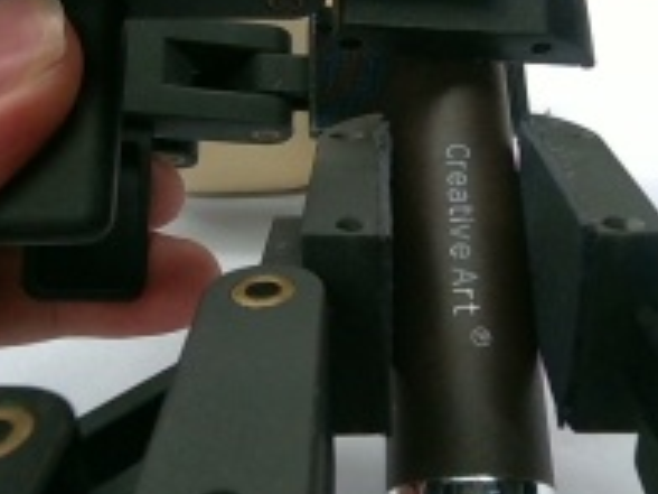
the surface at (x=508, y=21) depth - 111 millimeters
the surface at (x=263, y=331) range from camera - 66 millimeters
the surface at (x=374, y=478) z distance from camera - 180 millimeters
measured depth of the surface at (x=585, y=361) - 75 millimeters
camera depth of the surface at (x=115, y=166) - 109 millimeters
distance from camera to the surface at (x=397, y=384) - 83 millimeters
range to the surface at (x=357, y=415) - 79 millimeters
